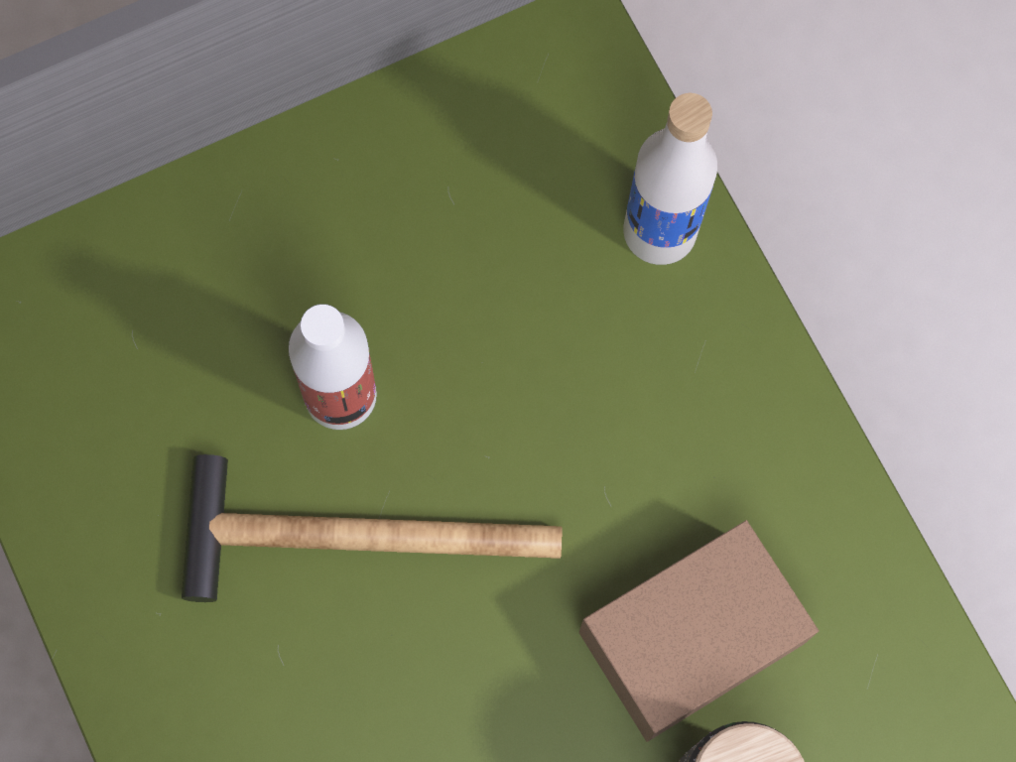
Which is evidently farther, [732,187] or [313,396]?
[732,187]

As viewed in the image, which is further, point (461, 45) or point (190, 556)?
point (461, 45)

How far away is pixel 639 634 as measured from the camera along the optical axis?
138.1 centimetres

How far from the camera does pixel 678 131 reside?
132.1cm

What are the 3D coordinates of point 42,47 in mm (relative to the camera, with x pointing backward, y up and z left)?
(-1330, 234, 327)

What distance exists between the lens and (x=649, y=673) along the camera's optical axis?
54.07 inches

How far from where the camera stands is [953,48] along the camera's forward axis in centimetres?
226.2

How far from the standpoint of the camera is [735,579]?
1393mm

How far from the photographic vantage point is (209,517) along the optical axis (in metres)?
1.444

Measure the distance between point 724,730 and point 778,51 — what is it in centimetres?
117.3

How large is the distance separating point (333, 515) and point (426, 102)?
0.355 m

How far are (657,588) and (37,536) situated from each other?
48.0cm

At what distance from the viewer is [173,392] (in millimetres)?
1498

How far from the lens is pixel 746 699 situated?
4.717 feet

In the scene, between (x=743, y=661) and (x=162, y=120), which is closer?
(x=743, y=661)

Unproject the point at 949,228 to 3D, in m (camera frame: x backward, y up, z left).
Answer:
(-2.198, 0.177, -0.512)

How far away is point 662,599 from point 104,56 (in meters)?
0.561
